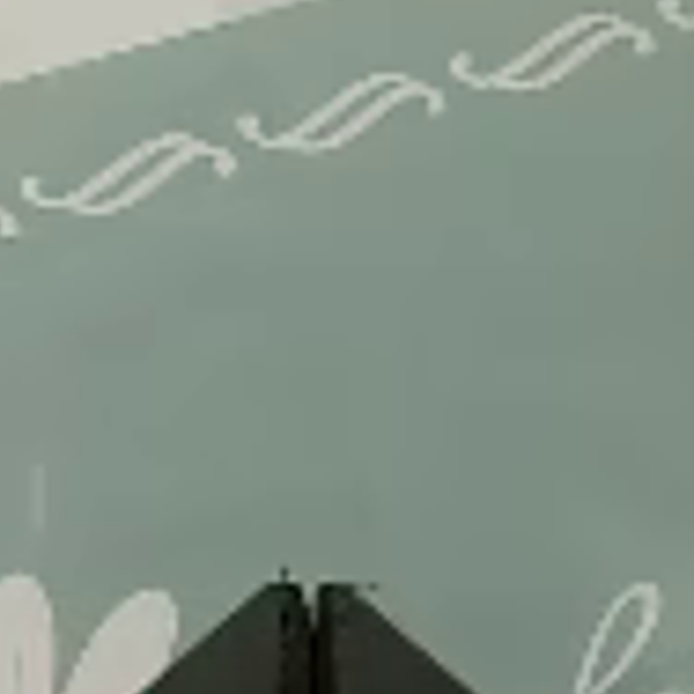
**Question:** What distance is the spot at (107, 70) from the camera at? Use centimeters. Round it. Reply in plain English.
**Answer:** Along the camera's viewing axis, the spot at (107, 70) is 27 cm out.

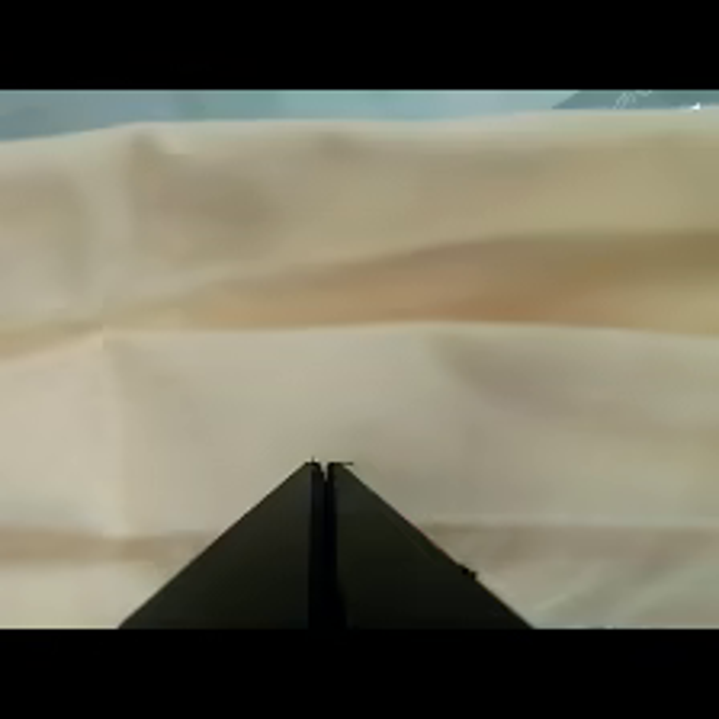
**Question:** What distance is the spot at (20, 120) from the camera at? Use centimeters. Round it. Reply in plain English.
**Answer:** Along the camera's viewing axis, the spot at (20, 120) is 20 cm out.

